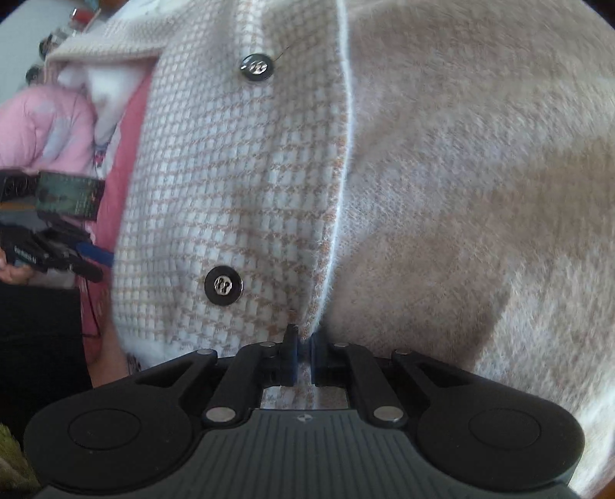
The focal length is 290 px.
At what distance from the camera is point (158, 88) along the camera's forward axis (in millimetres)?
231

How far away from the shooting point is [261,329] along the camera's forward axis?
0.159 meters

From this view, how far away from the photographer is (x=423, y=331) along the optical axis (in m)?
0.114

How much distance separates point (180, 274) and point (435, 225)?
0.170 meters

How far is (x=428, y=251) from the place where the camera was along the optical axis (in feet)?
0.407

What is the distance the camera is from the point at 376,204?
138mm

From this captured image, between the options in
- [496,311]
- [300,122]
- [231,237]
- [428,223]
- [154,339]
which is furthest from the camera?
[154,339]

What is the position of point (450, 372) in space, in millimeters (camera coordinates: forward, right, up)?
(76, 44, -33)

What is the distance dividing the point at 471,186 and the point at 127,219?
0.958 ft

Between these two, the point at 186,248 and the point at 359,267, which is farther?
the point at 186,248

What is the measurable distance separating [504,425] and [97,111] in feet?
1.976

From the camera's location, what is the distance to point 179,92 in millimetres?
220

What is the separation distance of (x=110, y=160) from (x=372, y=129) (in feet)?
1.438

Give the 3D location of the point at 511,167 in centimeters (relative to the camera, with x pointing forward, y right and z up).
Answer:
(10.2, 9.5, 4.5)

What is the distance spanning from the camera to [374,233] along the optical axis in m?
0.133

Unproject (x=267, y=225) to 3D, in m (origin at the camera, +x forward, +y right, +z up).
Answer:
(0.159, -0.022, 0.022)

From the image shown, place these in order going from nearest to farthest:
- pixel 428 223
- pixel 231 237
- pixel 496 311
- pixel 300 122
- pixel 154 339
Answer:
pixel 496 311
pixel 428 223
pixel 300 122
pixel 231 237
pixel 154 339

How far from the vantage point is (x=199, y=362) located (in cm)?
8.2

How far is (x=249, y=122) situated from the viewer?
179 mm

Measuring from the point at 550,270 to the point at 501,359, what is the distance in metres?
0.045

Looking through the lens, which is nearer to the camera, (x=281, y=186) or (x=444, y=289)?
(x=444, y=289)

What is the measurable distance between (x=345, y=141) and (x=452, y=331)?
0.355ft
